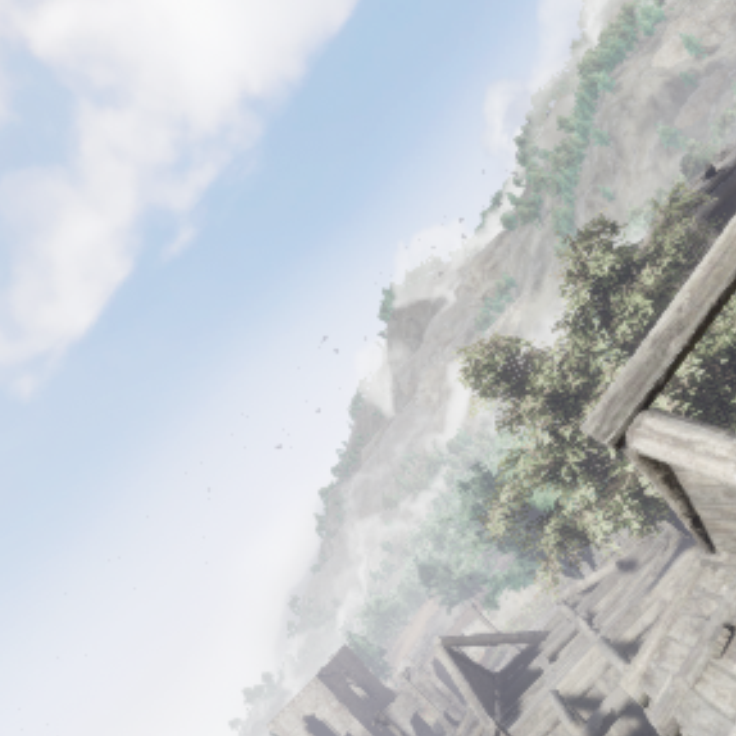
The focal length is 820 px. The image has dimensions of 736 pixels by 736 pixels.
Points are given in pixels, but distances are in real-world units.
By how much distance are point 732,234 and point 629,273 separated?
42.1 feet

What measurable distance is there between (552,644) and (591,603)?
8.81 feet

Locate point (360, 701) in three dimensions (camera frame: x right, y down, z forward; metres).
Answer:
(-0.31, 25.27, 60.22)

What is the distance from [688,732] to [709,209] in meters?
20.9

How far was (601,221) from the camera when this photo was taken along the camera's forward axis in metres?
22.4

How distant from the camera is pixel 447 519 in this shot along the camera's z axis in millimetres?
44027

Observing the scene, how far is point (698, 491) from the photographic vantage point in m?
8.59

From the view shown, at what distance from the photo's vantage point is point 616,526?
22981 millimetres

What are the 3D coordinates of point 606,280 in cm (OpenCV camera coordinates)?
(605, -210, 2028)

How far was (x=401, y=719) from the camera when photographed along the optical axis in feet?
194

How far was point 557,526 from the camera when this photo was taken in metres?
22.4

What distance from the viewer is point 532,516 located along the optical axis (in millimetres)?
41602

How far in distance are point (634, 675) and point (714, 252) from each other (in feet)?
22.5

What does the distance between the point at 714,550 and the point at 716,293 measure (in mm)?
4899

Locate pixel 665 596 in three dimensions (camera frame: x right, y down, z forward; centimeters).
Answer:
(948, 726, 2475)

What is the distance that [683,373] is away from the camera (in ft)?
56.9

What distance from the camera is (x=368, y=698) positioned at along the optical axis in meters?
64.0
